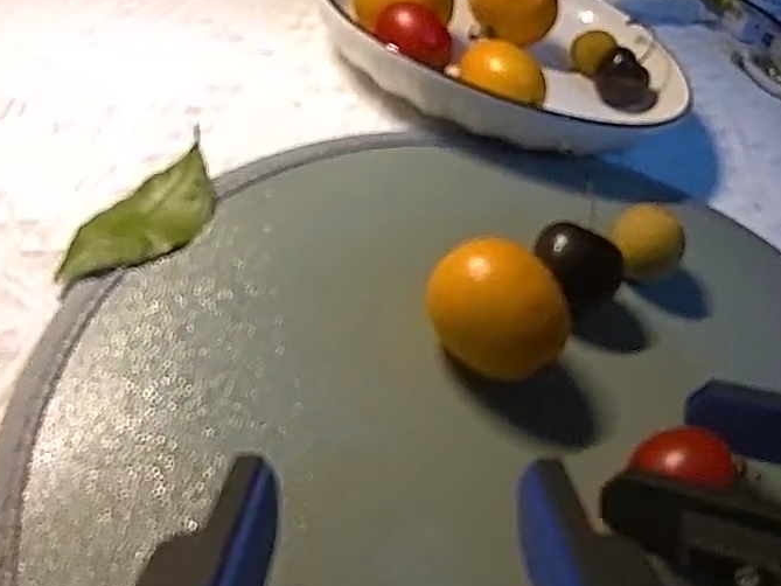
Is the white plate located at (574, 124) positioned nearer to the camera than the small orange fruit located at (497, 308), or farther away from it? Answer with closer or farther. farther
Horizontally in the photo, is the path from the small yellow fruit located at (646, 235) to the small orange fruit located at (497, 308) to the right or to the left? left
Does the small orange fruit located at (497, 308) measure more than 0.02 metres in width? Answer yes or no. yes
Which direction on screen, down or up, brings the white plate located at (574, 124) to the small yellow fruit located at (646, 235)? down
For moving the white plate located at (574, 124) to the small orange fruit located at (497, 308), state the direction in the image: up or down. down
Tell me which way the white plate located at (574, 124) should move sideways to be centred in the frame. left
